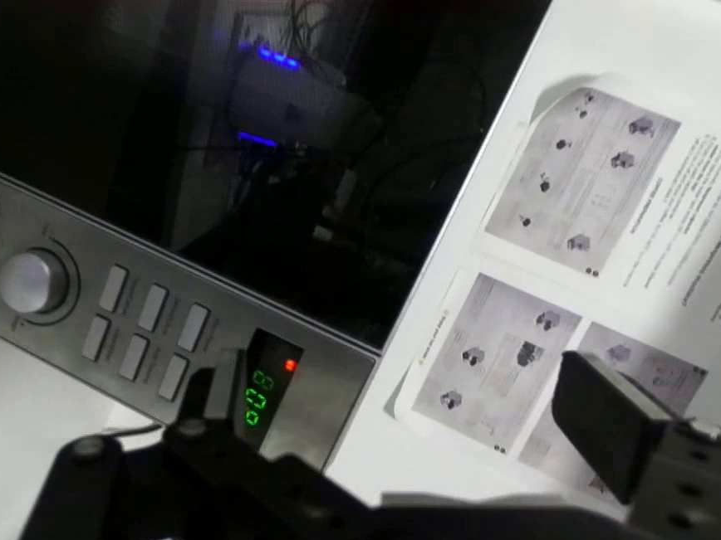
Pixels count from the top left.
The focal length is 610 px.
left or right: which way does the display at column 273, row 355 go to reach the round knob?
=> Left
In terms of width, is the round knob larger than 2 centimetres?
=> Yes
